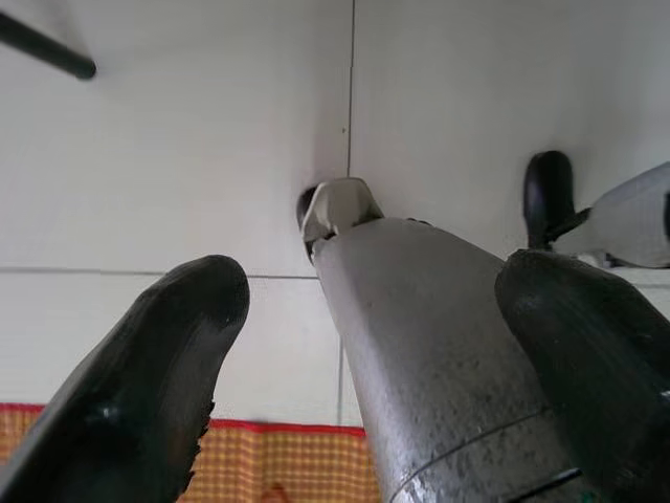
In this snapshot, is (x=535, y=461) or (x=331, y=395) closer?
(x=535, y=461)

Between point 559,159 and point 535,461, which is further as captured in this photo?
point 559,159

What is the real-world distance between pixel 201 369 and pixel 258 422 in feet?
2.246

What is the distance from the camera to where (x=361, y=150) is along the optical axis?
0.614m

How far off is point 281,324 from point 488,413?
0.590m

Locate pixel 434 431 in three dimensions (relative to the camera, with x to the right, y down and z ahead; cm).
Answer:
(2.2, 4.0, 9.5)

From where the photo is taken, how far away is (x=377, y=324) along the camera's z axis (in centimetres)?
13.4

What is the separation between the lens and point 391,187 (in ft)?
2.040

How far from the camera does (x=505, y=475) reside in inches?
3.31

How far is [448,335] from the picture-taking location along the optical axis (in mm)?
116

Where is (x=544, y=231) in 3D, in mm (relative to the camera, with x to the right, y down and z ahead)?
(295, -28, 609)

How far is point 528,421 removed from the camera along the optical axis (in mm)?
86

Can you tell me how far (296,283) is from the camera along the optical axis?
65.8 cm

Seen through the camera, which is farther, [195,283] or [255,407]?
[255,407]

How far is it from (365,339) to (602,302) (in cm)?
7.3

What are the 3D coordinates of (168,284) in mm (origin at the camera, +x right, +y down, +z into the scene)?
(-32, 6, 79)

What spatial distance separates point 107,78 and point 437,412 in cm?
66.8

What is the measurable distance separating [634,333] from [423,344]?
5.8cm

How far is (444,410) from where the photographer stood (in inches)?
3.84

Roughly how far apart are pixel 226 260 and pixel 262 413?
0.649 m

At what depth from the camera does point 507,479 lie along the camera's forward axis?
84mm
